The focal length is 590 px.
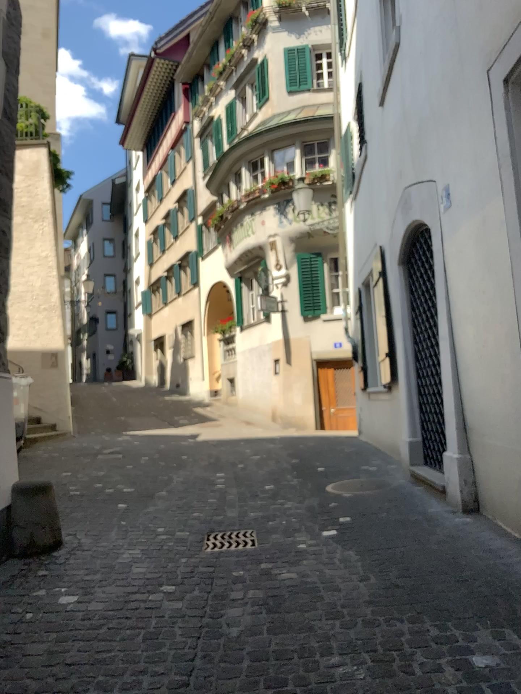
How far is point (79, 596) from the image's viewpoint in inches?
125

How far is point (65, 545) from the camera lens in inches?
161

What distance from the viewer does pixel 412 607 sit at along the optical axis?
110 inches

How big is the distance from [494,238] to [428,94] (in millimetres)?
1788

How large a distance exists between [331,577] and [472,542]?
1022mm

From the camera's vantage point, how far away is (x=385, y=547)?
146 inches

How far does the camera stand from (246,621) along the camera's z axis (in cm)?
280

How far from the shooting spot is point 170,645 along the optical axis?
260cm

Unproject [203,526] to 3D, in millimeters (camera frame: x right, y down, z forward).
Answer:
(-445, 1389, 4492)

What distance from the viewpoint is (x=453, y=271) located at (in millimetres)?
4328

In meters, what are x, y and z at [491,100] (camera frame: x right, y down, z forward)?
(1.35, -1.44, 3.45)

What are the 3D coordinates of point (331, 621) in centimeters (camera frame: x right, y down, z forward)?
(32, 129, 274)

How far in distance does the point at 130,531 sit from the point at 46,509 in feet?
2.15

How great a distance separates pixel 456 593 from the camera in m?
2.92

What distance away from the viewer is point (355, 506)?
482 centimetres
